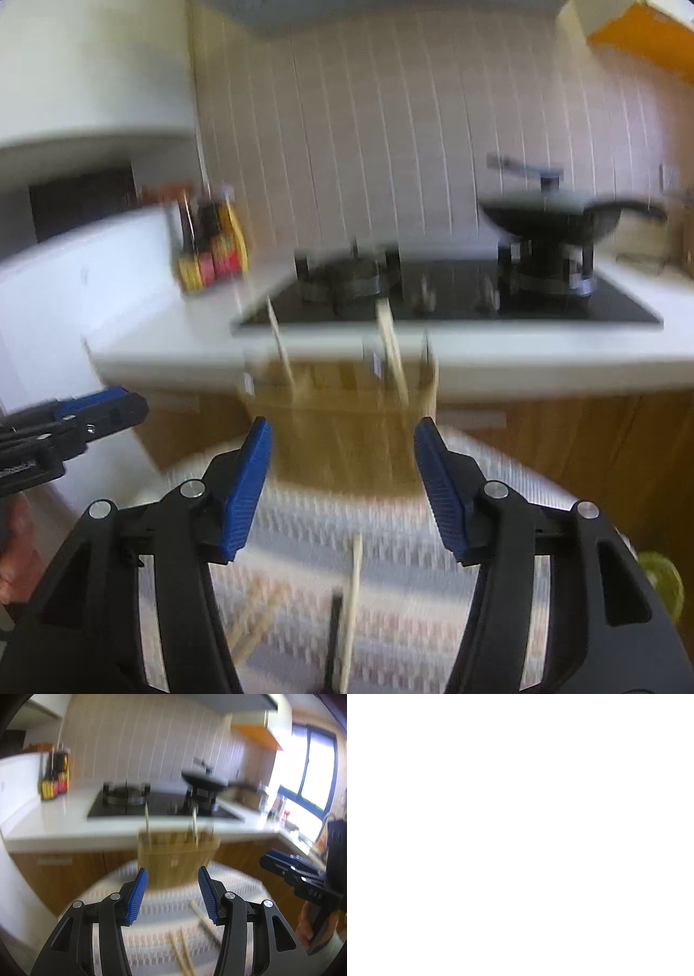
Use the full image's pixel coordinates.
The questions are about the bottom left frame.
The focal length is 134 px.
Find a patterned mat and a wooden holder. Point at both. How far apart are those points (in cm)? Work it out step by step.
Patterned mat: pixel (160, 908), depth ~ 28.6 cm
Wooden holder: pixel (176, 855), depth ~ 26.9 cm
Gap in the image plane ~ 13.8 cm
Depth gap = 28.6 - 26.9 = 1.7 cm
Distance = sqrt(gap in the image plane**2 + depth gap**2) = sqrt(13.8**2 + 1.7**2) = 13.9 cm
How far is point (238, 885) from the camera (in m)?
0.38
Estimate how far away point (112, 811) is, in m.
0.42
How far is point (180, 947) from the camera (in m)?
0.21
